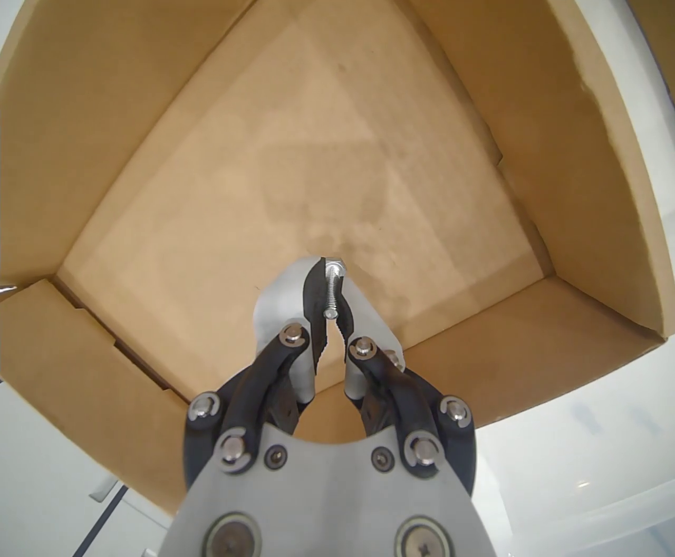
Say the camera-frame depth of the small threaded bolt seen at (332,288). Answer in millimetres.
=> 134 mm.
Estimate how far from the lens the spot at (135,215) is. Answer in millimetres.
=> 159 mm.
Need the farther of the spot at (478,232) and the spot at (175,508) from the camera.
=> The spot at (175,508).
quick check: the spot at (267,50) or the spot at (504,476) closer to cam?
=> The spot at (267,50).
